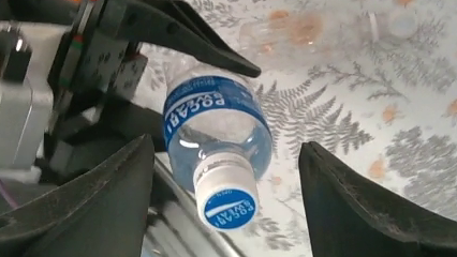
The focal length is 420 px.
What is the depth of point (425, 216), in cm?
8.1
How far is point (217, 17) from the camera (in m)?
0.61
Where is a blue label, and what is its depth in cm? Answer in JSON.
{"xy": [230, 210], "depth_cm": 19.6}
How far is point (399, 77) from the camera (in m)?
0.44
